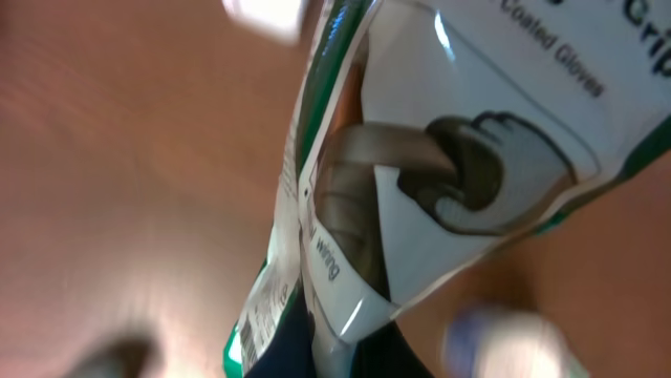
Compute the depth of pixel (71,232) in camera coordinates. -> 0.333 m
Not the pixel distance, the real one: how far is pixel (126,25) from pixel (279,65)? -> 0.169 m
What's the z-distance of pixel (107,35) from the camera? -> 0.361 m
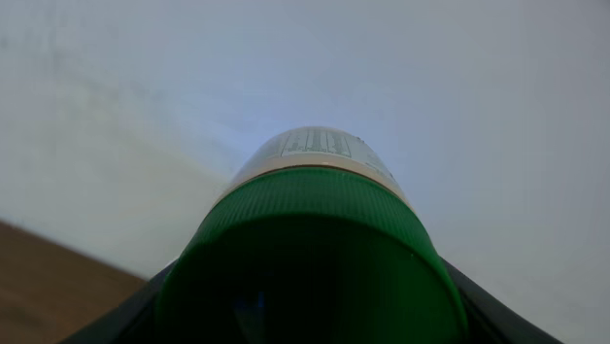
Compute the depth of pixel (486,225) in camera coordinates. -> 0.262 m
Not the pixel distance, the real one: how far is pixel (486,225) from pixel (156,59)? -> 0.285 m
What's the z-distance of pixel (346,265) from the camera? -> 0.060 m
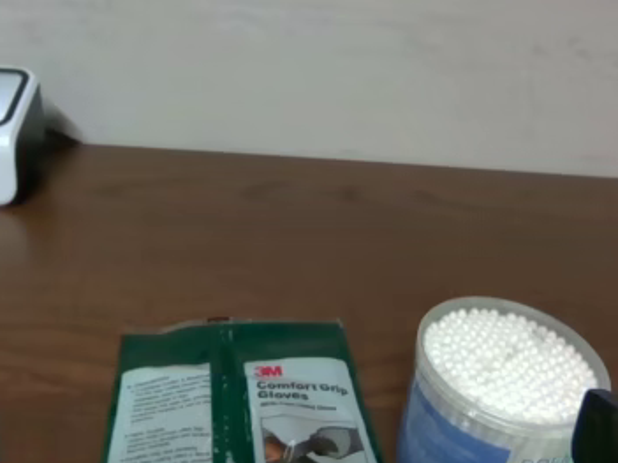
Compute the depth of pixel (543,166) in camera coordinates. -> 0.657 m
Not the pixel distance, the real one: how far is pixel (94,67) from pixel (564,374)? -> 0.511 m
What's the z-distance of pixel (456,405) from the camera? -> 0.230 m
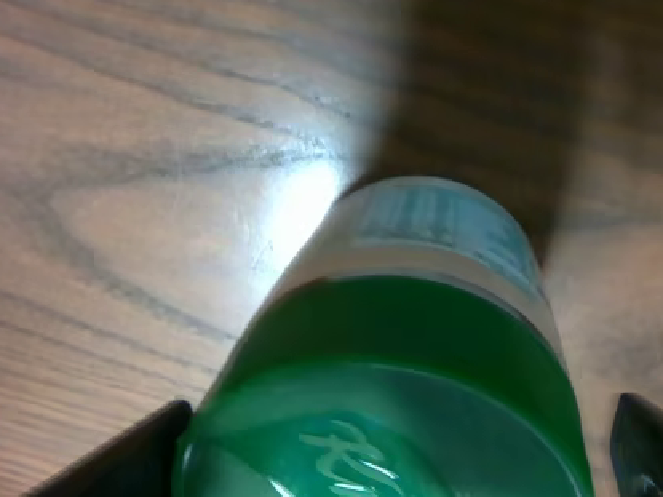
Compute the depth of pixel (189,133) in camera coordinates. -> 0.151 m
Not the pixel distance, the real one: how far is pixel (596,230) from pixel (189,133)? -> 0.116 m
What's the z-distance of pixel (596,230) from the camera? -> 0.133 m
